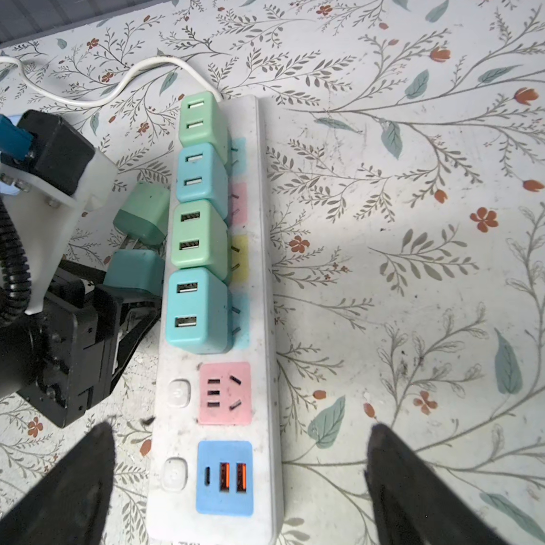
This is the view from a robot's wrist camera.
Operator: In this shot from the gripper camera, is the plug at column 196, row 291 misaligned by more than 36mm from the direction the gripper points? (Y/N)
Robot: N.
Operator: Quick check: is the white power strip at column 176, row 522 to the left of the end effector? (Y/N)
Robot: Y.
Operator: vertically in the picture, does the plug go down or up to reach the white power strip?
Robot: Down.
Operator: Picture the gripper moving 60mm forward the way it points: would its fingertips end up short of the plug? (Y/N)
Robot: Y.
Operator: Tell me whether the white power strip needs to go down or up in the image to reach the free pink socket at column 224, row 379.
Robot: Up.
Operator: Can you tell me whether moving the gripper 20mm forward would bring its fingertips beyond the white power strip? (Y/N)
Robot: N.
